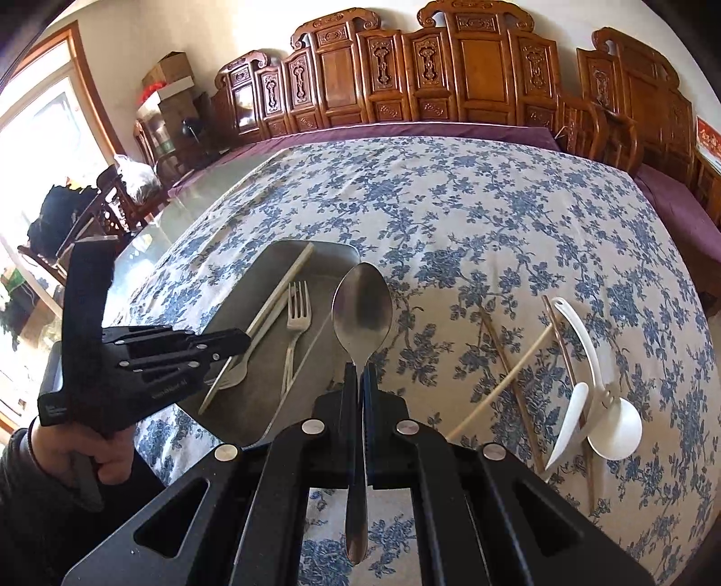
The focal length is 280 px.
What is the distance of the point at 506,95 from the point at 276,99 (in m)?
1.247

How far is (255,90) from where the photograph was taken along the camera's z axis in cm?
125.6

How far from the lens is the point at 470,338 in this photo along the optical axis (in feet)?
0.771

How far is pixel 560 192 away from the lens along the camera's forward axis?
1.141ft

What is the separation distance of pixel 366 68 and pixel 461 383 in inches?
56.05

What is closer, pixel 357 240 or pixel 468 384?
pixel 468 384

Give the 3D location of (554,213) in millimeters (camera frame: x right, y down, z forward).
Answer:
(286, -133, 318)

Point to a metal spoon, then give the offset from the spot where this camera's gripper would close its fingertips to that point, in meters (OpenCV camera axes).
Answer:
(362, 311), offset (0.000, -0.033, 0.000)

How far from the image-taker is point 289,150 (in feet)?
2.335

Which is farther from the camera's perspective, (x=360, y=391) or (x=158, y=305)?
(x=158, y=305)

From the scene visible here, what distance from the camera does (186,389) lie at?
141 mm

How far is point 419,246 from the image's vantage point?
32.6 centimetres

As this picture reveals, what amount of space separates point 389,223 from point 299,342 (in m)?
0.204

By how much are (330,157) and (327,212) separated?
0.268m

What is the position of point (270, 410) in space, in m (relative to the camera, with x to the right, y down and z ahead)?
(-0.081, 0.097, 0.231)

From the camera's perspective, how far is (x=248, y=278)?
0.282 meters

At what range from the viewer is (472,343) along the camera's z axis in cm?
23.2

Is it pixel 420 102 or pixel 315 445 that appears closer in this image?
pixel 315 445
